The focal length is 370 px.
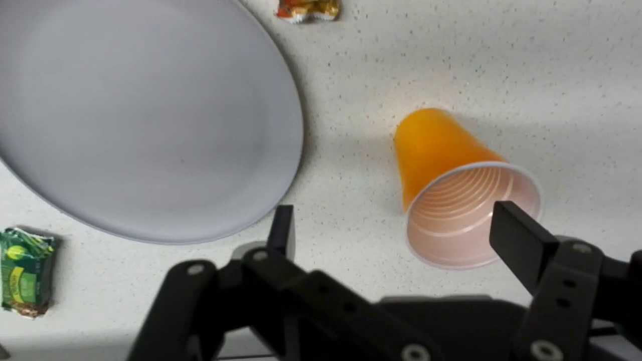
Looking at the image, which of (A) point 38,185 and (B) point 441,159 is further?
(A) point 38,185

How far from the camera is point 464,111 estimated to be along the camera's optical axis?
1.069ft

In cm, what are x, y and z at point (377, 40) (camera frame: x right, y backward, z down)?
(4.2, -28.8, -10.7)

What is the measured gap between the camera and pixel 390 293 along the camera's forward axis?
1.518 ft

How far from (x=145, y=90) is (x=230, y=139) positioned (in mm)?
78

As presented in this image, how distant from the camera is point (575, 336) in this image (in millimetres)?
72

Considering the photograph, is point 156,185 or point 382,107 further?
point 156,185

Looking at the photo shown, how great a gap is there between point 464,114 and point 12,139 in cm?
39.3

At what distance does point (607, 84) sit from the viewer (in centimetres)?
31.5

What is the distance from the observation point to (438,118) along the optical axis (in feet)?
0.99

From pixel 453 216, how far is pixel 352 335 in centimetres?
22.7

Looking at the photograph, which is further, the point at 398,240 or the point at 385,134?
the point at 398,240

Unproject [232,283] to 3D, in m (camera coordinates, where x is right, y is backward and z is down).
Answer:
(-0.028, -0.110, 0.032)

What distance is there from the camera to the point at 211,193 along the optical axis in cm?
36.0

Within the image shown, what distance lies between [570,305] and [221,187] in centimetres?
31.6

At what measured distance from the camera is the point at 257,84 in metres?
0.30

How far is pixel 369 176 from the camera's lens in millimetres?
362

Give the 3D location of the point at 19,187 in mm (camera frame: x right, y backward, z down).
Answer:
(-294, -353, 11)

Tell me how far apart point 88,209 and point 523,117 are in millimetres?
422

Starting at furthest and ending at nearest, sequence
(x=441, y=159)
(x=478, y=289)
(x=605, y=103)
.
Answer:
(x=478, y=289), (x=605, y=103), (x=441, y=159)

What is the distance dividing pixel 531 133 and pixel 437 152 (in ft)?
0.49

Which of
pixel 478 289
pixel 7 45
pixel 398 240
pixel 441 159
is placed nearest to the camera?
pixel 441 159

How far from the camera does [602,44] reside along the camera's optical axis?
0.30 m
